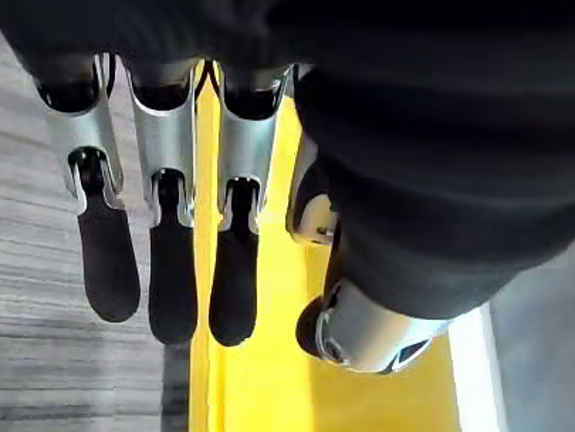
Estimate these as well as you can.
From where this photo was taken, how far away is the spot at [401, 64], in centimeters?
5.3 cm
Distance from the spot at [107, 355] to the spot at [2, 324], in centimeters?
13.5 cm
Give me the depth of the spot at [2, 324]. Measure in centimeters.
50.7 cm
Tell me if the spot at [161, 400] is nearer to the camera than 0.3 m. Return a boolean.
false
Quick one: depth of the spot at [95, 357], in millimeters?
554 mm
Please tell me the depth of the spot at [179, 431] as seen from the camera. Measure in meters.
0.585 m
